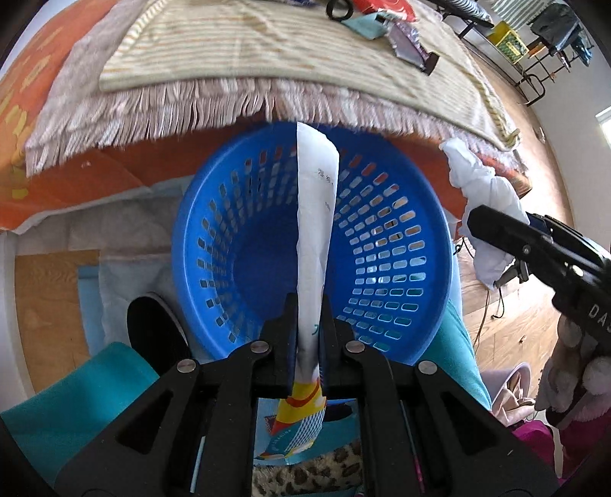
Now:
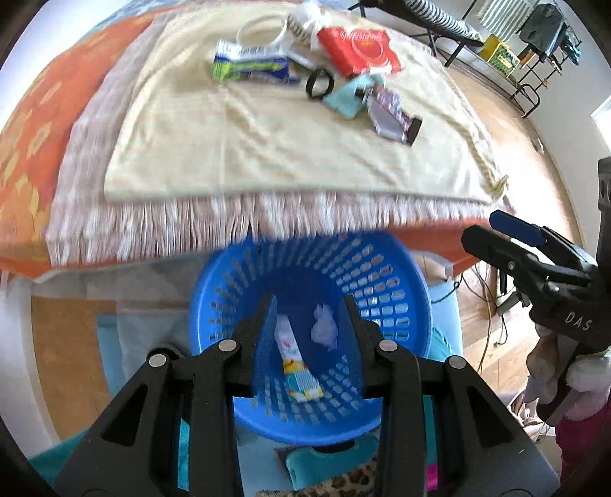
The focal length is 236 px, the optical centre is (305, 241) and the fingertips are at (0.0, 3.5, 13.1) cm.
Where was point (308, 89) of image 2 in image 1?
[328, 12]
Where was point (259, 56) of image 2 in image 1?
out of view
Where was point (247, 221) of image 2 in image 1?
[261, 100]
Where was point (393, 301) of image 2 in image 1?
[409, 253]
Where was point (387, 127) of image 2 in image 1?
[406, 54]
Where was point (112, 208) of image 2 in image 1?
[104, 98]
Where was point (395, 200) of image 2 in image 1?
[418, 114]
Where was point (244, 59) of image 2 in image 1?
out of view
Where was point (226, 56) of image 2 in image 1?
out of view
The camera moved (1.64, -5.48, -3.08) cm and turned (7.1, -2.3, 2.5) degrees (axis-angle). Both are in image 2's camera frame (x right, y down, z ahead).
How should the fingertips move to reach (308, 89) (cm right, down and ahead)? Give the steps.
Same point in image 1: (328, 12)
Lens distortion: too large to triangulate
Estimated depth ≈ 19.7 cm
Right of the camera ≈ 0.3 cm
Down from the camera ≈ -14.8 cm
Offset = (right, down, depth) - fingertips = (0.3, -14.8, 19.7) - (0.0, 3.5, 13.1) = (0.3, -18.3, 6.6) cm
Between the fingers? no
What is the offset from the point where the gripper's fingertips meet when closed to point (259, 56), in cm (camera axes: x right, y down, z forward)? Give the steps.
Same point in image 1: out of view, so can't triangulate
Estimated depth ≈ 19.6 cm
Right of the camera ≈ -5.1 cm
Down from the camera ≈ -20.2 cm
Offset = (right, down, depth) - fingertips = (-5.1, -20.2, 19.6) - (0.0, 3.5, 13.1) = (-5.1, -23.7, 6.5) cm
Between the fingers? no
